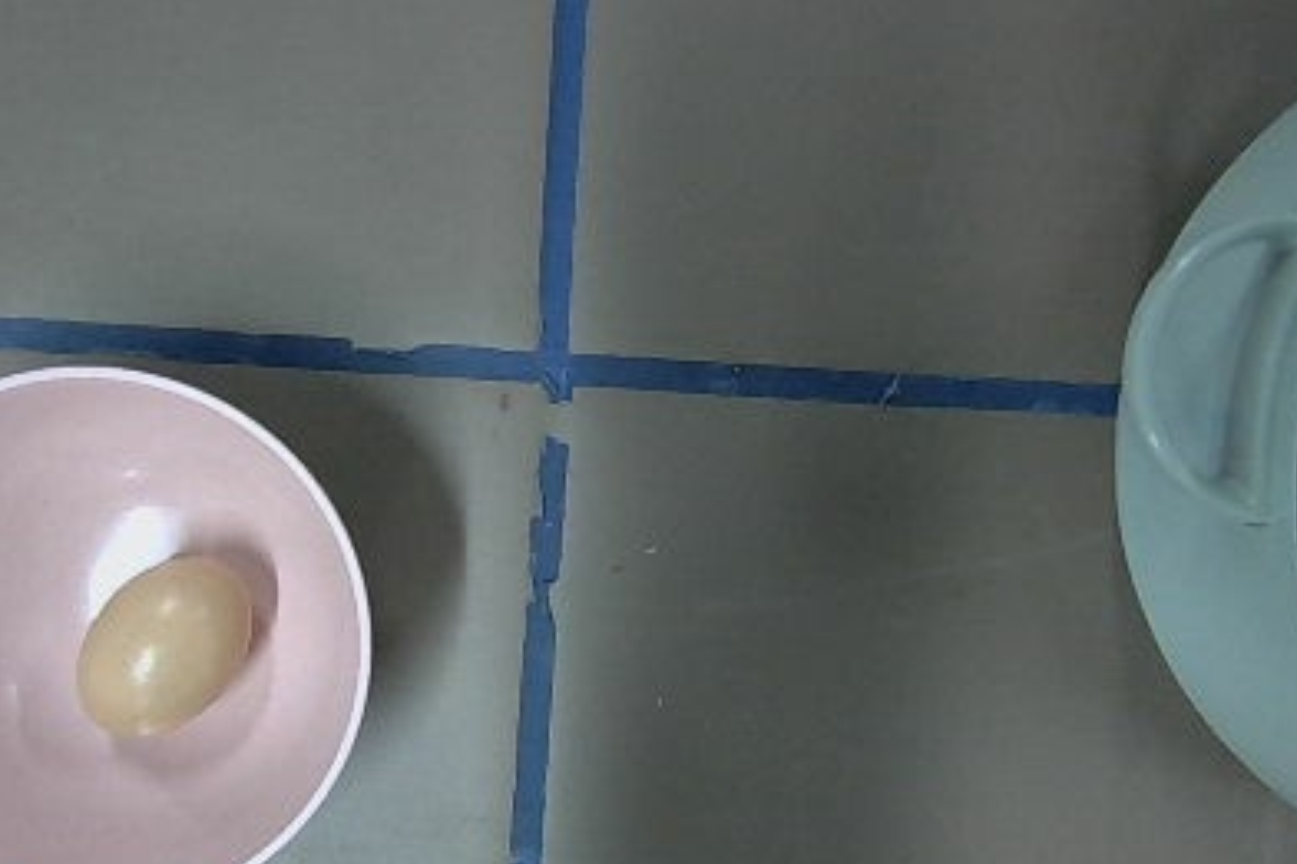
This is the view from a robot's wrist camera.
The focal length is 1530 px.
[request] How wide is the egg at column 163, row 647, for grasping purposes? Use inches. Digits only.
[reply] 1.6
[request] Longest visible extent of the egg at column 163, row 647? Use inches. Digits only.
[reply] 2.3
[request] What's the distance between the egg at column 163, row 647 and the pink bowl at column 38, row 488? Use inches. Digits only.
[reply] 2.6
